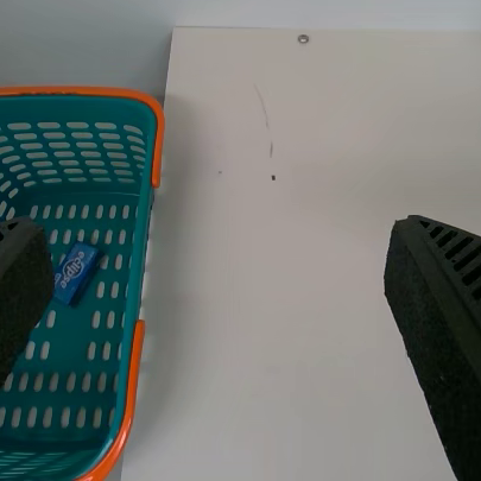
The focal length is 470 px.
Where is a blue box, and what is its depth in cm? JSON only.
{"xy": [76, 270], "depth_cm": 57.7}
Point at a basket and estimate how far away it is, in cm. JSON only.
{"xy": [65, 157], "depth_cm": 59.0}
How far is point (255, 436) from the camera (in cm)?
38.6
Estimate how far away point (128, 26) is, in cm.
59.2
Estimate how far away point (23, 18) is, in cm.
57.7
